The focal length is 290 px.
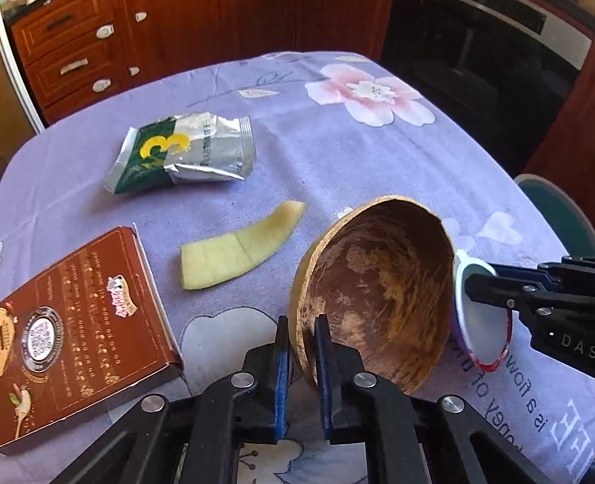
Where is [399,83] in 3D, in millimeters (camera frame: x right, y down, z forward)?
(141, -222, 339)

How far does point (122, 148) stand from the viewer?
22.5 cm

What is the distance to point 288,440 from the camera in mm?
119

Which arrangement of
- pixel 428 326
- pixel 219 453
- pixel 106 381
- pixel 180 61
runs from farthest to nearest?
pixel 180 61, pixel 428 326, pixel 106 381, pixel 219 453

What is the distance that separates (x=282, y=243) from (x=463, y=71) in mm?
755

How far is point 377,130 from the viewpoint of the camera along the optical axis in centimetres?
26.3

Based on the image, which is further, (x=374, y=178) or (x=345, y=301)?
(x=374, y=178)

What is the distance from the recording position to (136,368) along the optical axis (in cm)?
11.4

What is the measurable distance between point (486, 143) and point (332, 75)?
1.788 ft

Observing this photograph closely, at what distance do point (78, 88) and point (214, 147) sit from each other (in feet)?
3.615

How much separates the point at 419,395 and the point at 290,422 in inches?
2.81

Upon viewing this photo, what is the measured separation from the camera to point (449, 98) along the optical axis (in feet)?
2.188

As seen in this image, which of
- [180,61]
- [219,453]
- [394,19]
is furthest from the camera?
[180,61]

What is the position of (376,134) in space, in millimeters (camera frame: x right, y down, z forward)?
(76, -104, 259)

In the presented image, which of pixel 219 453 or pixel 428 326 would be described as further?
pixel 428 326

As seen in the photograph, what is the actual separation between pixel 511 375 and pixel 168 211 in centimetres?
26.6

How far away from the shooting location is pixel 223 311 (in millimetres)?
157

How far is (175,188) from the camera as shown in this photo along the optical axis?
0.686 ft

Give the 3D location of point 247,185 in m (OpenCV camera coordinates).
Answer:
(-0.038, -0.043, 0.213)

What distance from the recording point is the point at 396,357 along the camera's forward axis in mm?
140

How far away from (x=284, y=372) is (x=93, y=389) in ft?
0.351

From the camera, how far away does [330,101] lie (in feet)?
0.950
